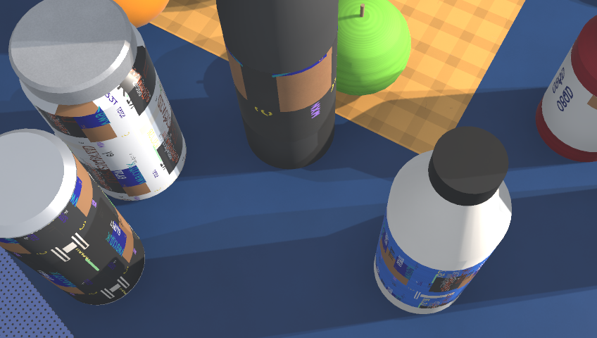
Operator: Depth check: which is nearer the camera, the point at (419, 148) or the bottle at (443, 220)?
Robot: bottle at (443, 220)
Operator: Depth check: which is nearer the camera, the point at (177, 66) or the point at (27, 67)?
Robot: point at (27, 67)
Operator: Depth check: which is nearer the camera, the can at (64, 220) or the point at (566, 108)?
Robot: can at (64, 220)
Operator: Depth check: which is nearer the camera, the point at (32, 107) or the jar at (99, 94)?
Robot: jar at (99, 94)
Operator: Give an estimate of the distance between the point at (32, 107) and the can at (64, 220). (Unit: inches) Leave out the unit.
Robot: 7.8
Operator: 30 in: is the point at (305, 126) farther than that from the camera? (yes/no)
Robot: no
